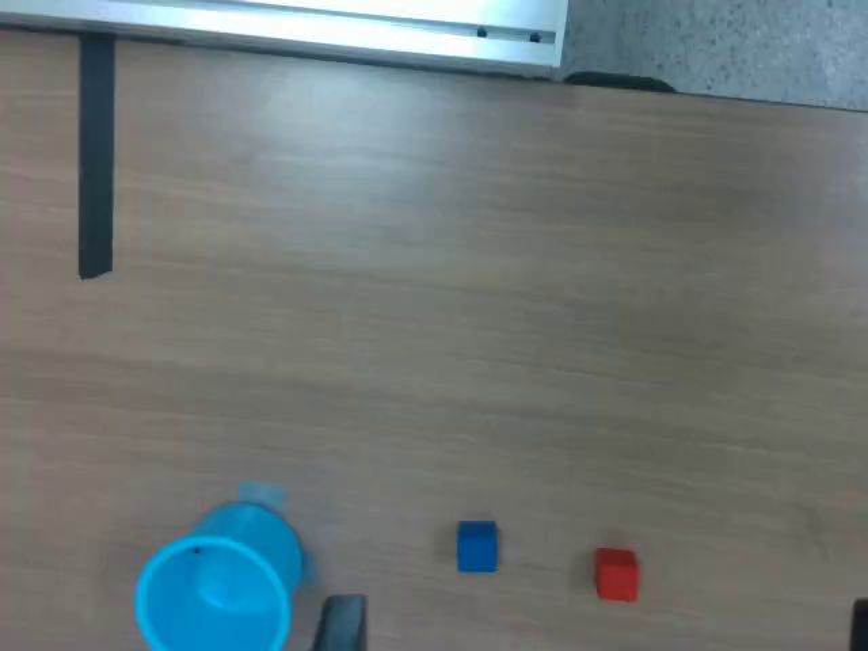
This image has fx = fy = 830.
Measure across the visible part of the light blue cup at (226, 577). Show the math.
Actual size ≈ 10.2 cm
Edge pixels: (141, 577), (300, 577)
Size in pixels = 300 − 141 = 159 px
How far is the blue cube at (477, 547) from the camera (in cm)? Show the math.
Actual size ≈ 3.4 cm
Edge pixels: (477, 521), (477, 573)
Size in pixels = 573 − 521 = 52 px
Depth = focal length × actual size ÷ size in pixels = 830 × 3.4 ÷ 52 = 54.3 cm
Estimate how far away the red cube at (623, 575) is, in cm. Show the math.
Actual size ≈ 2.8 cm
Edge pixels: (596, 575), (639, 575)
Size in pixels = 639 − 596 = 43 px
Depth = focal length × actual size ÷ size in pixels = 830 × 2.8 ÷ 43 = 54.0 cm
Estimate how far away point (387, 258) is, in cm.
54.8
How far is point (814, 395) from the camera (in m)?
0.548
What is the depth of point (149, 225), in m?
0.554
